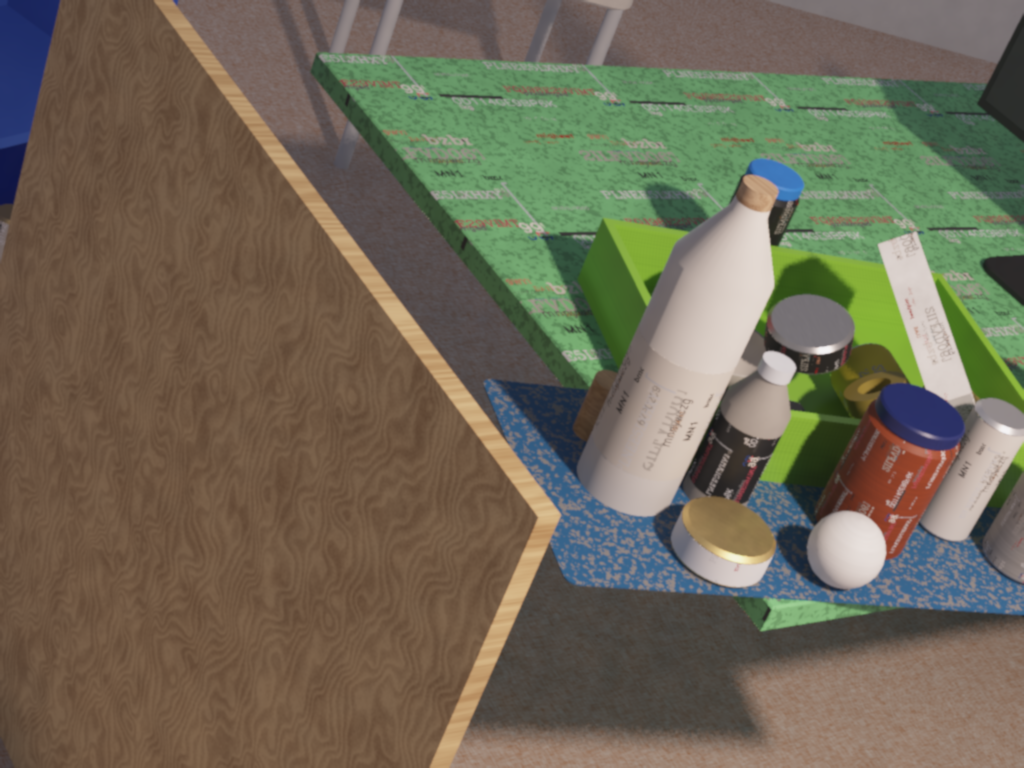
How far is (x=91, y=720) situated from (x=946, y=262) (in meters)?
1.096

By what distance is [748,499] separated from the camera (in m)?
1.789

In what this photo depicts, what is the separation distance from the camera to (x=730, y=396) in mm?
1743

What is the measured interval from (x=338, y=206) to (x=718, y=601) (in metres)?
1.050

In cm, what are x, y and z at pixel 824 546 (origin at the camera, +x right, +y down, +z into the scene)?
(26.5, 13.8, 172.1)

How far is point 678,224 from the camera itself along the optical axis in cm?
222.0

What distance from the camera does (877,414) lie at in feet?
5.757

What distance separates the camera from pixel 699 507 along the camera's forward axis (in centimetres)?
172.1

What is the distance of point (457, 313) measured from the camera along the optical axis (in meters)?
3.411

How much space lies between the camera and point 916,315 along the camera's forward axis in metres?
1.897

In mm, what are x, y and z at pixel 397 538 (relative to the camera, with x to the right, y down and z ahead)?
(-90, 122, 1598)

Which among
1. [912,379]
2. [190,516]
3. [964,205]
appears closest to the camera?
[190,516]

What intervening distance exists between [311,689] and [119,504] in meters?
0.400

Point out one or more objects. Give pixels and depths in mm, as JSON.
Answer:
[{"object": "jar", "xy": [895, 462], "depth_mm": 1743}]

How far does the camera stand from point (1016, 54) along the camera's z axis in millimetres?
2417

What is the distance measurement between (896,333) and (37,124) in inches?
37.00

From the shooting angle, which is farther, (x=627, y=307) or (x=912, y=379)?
(x=912, y=379)

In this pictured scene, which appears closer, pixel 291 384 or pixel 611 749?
pixel 291 384
